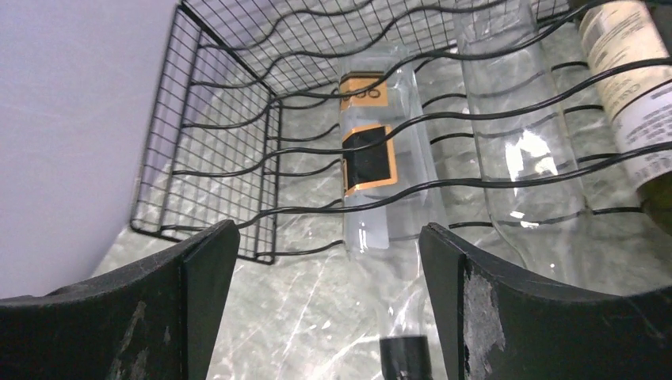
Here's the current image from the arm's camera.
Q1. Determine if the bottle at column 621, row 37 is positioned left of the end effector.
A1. No.

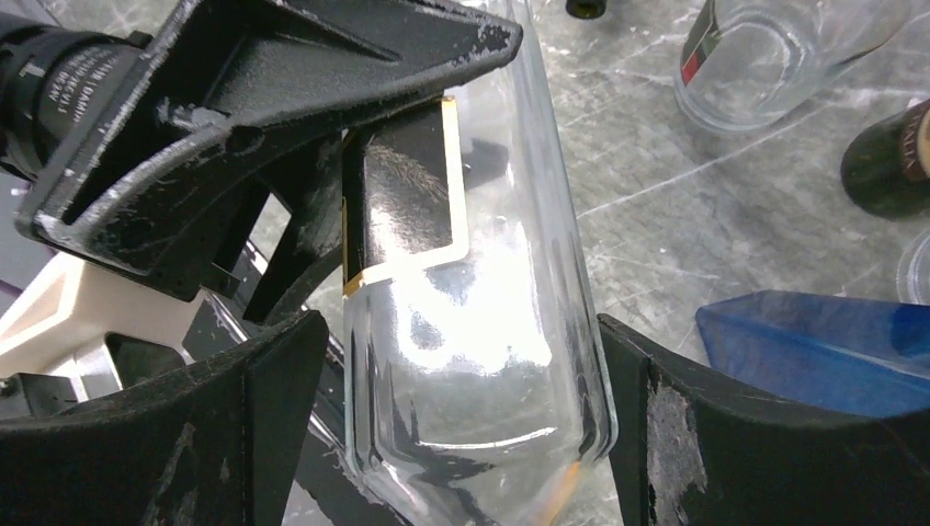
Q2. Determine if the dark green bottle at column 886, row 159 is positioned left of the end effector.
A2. No.

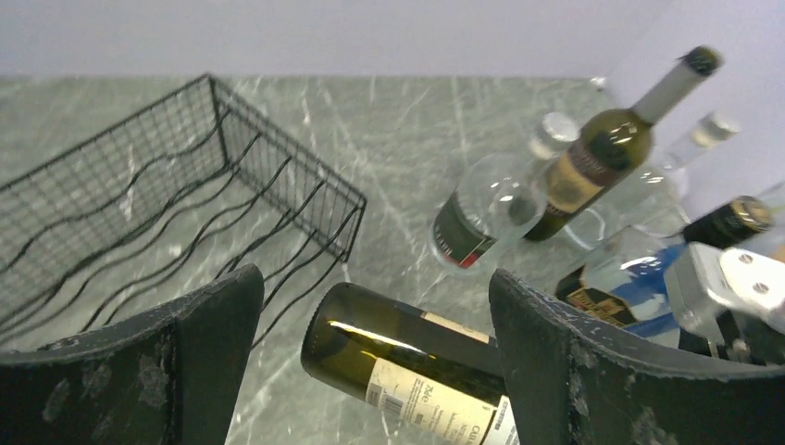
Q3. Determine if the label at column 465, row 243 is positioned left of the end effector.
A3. No.

